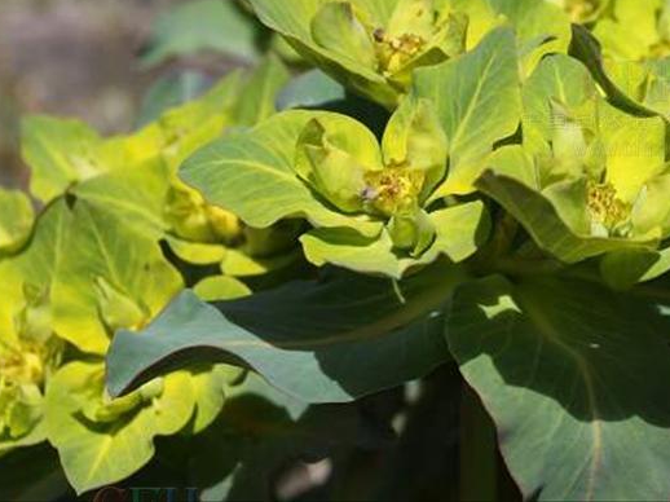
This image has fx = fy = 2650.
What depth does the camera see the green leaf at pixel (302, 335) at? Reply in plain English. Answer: Seen from the camera, the green leaf at pixel (302, 335) lies at a depth of 42.9 cm.
